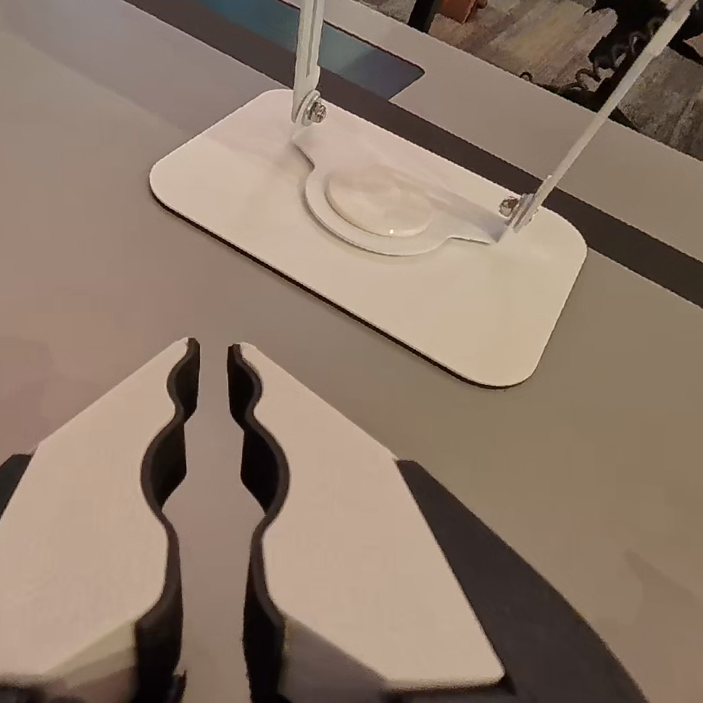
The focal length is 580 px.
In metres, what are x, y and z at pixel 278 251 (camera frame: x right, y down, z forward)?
(-0.042, -0.050, 0.306)

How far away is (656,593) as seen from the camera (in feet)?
0.82

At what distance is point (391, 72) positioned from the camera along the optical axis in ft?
1.61

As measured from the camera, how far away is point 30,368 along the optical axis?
0.709 ft

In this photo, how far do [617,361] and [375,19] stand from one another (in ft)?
1.24

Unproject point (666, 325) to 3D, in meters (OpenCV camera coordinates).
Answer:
(0.162, -0.011, 0.374)

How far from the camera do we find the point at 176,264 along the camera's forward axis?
283 millimetres

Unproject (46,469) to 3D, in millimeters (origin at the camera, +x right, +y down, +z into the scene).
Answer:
(-48, 19, 82)

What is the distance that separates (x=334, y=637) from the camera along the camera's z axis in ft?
0.22

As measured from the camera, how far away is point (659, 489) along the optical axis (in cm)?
28.9

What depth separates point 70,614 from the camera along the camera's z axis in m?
0.06

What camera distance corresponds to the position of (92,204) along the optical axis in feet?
0.95

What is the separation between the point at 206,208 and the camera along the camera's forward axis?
311 mm
